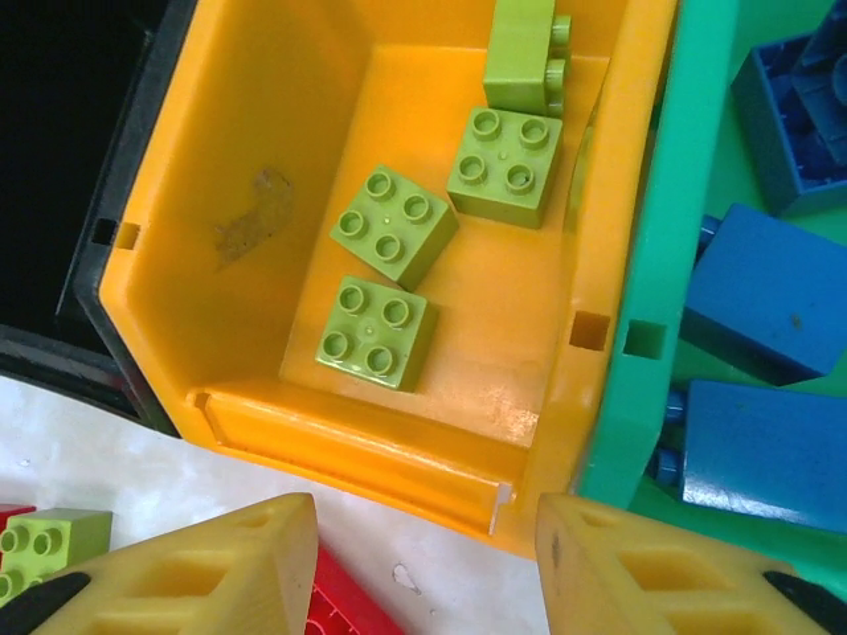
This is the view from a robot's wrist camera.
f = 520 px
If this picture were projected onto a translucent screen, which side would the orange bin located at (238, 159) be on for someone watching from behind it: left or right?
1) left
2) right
2
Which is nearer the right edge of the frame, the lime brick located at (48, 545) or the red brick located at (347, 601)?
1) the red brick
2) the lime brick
1
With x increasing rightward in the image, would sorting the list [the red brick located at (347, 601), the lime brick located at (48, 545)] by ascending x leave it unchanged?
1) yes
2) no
2
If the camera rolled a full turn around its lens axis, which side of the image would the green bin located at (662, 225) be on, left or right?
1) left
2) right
2
